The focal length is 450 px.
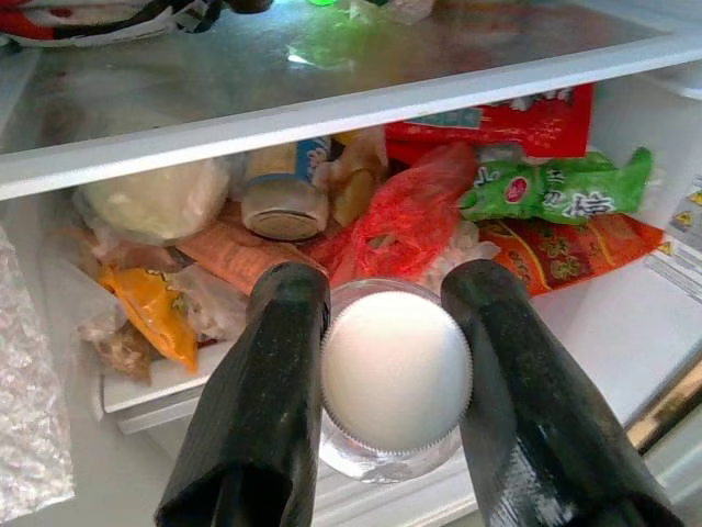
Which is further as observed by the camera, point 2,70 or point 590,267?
point 590,267

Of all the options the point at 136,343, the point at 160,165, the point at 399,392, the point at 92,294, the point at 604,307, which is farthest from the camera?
the point at 604,307

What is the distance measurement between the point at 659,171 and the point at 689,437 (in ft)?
0.976

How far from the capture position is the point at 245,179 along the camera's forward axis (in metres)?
0.386

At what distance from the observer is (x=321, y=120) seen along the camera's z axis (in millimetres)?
250

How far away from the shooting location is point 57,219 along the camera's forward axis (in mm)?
337

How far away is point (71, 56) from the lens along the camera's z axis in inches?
14.42

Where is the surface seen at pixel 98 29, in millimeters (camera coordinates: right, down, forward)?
(-213, -199, 367)

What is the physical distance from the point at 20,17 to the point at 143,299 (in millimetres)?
246

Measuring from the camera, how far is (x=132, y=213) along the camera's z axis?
35.3 cm

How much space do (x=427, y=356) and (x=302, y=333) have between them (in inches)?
0.90

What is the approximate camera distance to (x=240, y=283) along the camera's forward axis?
14.70 inches

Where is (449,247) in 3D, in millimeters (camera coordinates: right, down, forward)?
(84, -15, 385)

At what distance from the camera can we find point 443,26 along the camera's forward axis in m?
0.409

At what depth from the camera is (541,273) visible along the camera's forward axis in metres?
0.418

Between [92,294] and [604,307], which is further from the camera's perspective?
[604,307]

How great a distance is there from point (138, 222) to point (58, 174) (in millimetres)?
146

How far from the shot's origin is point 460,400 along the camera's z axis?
0.253 ft

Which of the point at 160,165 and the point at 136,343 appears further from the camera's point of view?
the point at 136,343

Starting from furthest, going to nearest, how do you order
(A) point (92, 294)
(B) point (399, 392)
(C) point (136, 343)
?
(C) point (136, 343)
(A) point (92, 294)
(B) point (399, 392)

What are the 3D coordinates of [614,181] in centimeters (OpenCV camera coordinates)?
(22.1, -7.1, 36.9)

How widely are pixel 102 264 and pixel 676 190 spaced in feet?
1.700

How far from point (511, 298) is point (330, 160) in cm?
33.7
